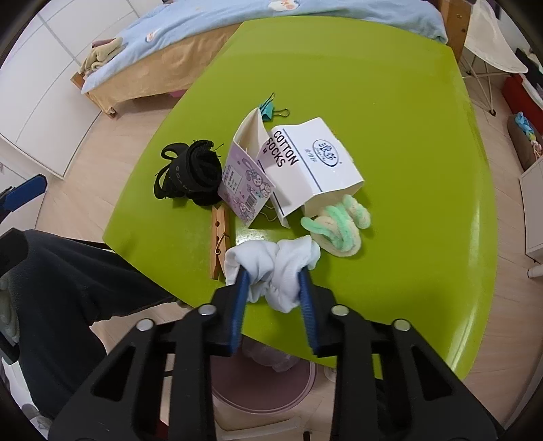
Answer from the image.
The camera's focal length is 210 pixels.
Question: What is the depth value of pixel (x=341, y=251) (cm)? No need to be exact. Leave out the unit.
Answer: 14

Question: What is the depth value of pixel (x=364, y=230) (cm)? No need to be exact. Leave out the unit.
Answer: 15

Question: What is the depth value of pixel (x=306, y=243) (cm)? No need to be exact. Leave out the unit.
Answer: 12

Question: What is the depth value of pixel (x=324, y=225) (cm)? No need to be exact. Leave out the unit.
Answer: 13

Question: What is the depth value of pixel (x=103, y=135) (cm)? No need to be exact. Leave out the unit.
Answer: 108

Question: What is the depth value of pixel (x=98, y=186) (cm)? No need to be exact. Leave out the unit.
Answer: 88

